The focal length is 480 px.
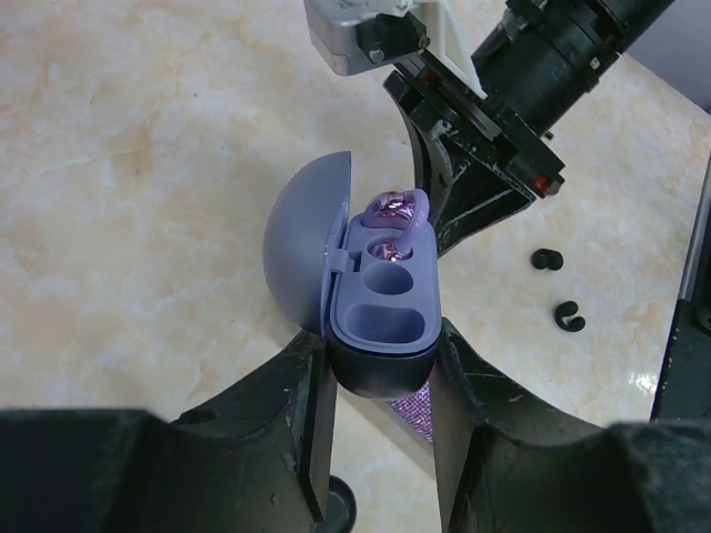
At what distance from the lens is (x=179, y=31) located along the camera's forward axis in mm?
417

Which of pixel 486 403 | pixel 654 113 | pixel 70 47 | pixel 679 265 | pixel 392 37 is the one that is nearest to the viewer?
pixel 486 403

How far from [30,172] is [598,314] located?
453mm

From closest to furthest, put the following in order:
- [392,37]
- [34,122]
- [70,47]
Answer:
[392,37] < [34,122] < [70,47]

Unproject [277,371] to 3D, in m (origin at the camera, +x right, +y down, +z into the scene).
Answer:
(-0.016, 0.021, 0.098)

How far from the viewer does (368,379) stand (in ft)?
0.365

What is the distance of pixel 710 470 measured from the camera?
3.0 centimetres

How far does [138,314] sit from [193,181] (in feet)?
0.353

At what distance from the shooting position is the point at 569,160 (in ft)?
1.609

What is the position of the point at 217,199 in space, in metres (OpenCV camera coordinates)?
(-0.101, -0.050, 0.360)

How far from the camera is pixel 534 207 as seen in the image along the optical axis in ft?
1.469

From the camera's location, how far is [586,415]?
0.368 metres

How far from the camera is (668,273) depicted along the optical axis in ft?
1.513

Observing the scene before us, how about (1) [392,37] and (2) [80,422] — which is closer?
(2) [80,422]

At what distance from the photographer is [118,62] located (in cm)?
38.6

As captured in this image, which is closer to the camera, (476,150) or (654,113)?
(476,150)

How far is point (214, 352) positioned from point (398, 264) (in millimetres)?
219

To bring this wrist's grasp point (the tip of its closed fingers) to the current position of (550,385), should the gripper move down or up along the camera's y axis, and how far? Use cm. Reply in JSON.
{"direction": "down", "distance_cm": 7.5}

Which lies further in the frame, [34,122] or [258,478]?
[34,122]

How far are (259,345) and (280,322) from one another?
0.021 meters

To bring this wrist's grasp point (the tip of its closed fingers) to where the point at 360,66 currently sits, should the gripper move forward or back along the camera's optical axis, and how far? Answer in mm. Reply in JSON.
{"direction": "forward", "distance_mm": 42}

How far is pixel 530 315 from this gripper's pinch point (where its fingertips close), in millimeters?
282

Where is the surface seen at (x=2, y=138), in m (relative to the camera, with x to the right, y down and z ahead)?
(-0.238, -0.087, 0.335)

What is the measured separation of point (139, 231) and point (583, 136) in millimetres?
454

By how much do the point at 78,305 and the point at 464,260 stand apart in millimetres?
281

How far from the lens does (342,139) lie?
0.416 m

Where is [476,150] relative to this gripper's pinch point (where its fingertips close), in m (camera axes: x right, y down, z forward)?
(0.052, -0.077, 0.085)
